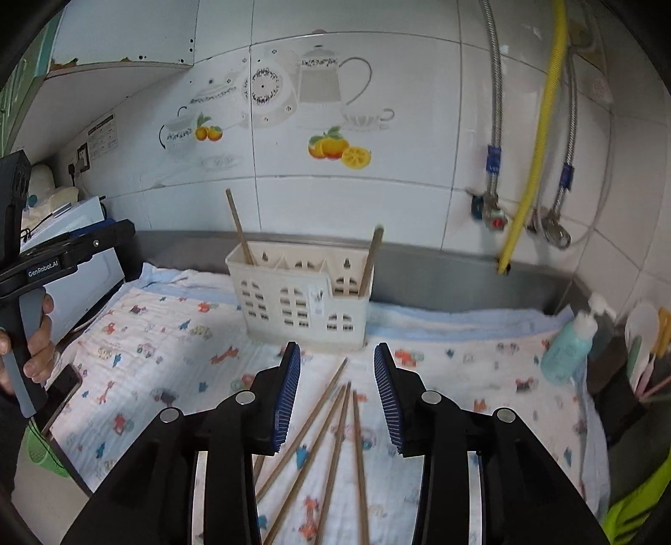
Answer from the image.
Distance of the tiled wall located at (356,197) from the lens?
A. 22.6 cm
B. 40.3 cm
B.
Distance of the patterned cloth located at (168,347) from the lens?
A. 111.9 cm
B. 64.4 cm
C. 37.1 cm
C.
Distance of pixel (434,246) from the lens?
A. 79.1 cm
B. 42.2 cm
B.
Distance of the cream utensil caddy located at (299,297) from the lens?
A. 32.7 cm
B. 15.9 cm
A.
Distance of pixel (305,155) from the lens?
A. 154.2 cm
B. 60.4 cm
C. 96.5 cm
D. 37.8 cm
D.
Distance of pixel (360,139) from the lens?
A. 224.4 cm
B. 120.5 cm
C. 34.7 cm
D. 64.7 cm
C.
